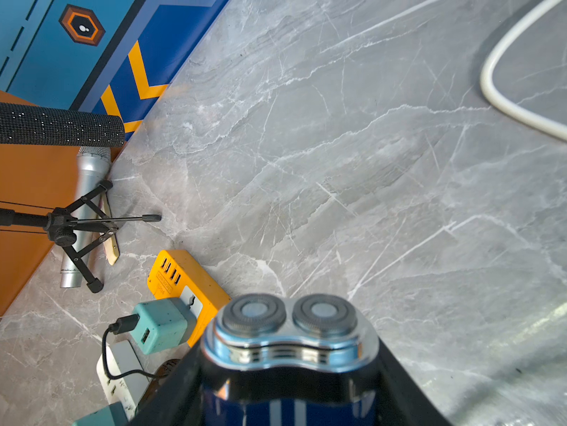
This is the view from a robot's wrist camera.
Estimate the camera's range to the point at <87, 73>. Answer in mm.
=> 370 mm.
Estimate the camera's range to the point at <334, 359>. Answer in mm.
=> 63 mm.
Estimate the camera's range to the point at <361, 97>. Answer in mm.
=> 231 mm.
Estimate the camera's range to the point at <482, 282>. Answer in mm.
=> 165 mm.
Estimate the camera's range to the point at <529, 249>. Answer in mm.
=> 156 mm.
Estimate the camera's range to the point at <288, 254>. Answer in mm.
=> 243 mm.
